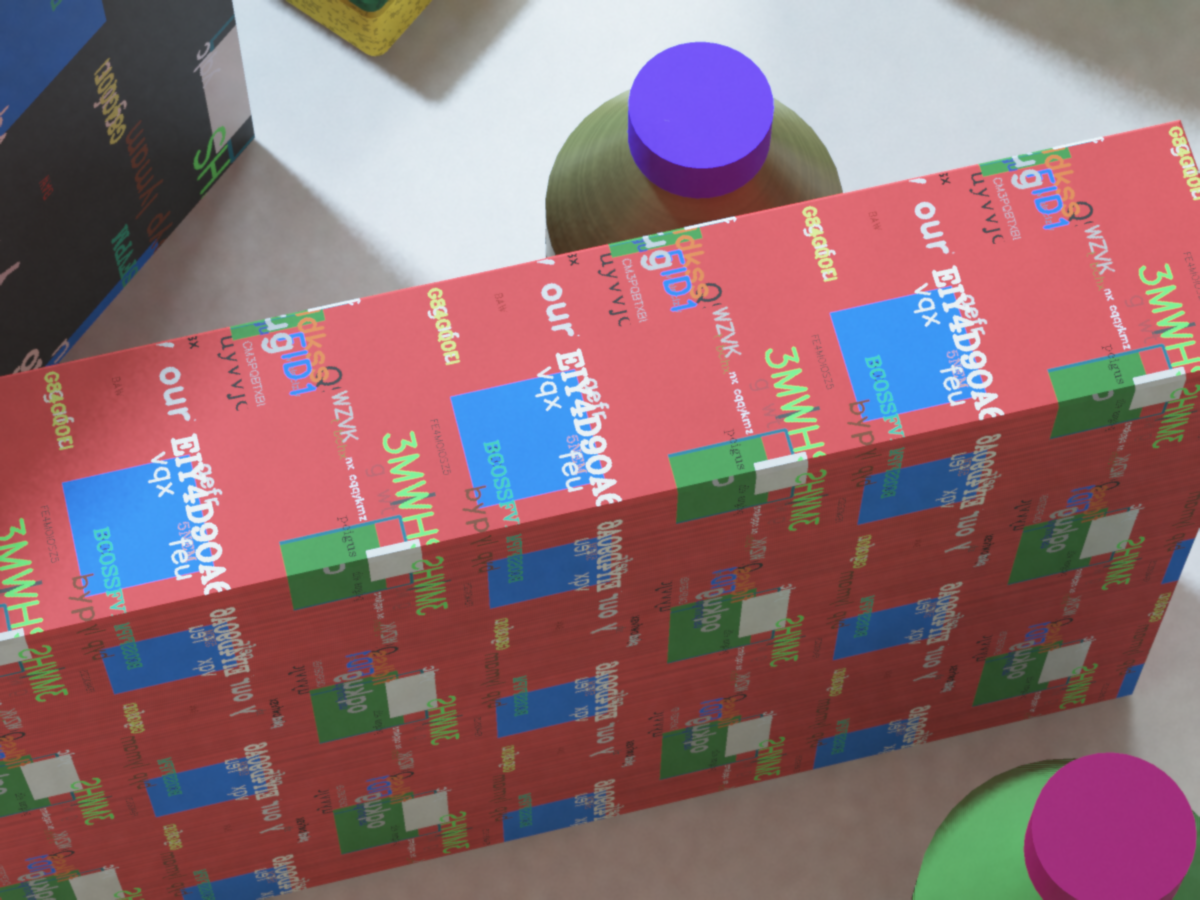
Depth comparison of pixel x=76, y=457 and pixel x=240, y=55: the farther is pixel x=240, y=55.
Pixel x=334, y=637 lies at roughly 26.9 inches from the camera.
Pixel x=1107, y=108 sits 35.5 inches from the camera.
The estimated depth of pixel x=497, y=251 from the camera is 34.8 inches.
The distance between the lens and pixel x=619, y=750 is 30.8 inches.
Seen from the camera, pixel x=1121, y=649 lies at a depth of 31.7 inches.
